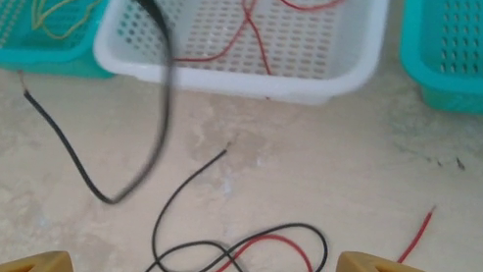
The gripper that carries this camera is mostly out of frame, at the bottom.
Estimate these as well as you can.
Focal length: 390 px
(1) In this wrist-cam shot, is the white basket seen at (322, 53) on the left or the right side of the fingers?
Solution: right
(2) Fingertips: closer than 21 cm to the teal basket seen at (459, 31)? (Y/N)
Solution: N.
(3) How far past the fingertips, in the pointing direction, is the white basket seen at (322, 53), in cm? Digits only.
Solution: 34.8
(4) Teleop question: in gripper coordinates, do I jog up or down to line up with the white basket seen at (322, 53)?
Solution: down
